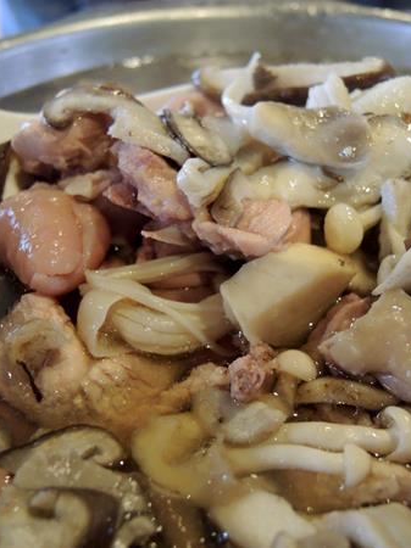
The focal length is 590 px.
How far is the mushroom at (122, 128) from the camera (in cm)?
25.6
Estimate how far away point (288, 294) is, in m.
0.195
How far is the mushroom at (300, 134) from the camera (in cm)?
24.6
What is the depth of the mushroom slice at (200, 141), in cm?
25.2
